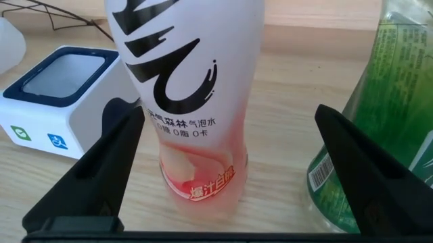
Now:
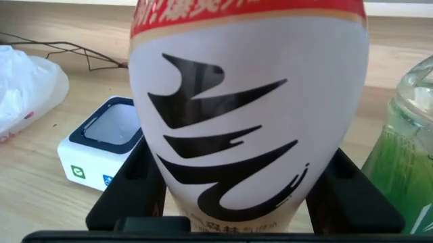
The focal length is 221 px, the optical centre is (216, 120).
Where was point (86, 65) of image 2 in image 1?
[50, 23]
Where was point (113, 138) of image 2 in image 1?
[57, 91]
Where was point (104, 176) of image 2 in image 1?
[49, 135]
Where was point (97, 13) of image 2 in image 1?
out of view
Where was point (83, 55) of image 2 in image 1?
[45, 13]
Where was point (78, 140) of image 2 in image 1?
[14, 96]
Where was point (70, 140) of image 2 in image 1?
[5, 95]
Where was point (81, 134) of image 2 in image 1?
[19, 89]
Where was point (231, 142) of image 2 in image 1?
moved
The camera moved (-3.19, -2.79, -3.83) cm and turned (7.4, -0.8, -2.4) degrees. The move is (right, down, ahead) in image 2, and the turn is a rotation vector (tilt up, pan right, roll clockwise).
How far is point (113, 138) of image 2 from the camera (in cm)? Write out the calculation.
Same point in image 1: (57, 91)
Lens distortion: small
Without the rotation = (57, 91) rotated by (-7.4, 0.8, 2.4) degrees = (64, 113)
Shift in x = 64 − 113 = -49 px
Pixels from centre = 64 − 216 = -152 px
Depth = (focal length × move right − pixels from centre × move ahead) ÷ shift = (221 × (-3.19) − (-152) × (-3.83)) ÷ (-49) = (-704.99 − 582.16) ÷ (-49) = -1287.15 ÷ (-49) = 26.3 cm
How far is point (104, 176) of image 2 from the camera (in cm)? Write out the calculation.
Same point in image 1: (49, 135)
Lens distortion: small
Without the rotation = (49, 135) rotated by (-7.4, 0.8, 2.4) degrees = (50, 157)
Shift in x = 50 − 104 = -54 px
Pixels from centre = 50 − 216 = -166 px
Depth = (focal length × move right − pixels from centre × move ahead) ÷ shift = (221 × (-3.19) − (-166) × (-3.83)) ÷ (-54) = (-704.99 − 635.78) ÷ (-54) = -1340.77 ÷ (-54) = 24.8 cm
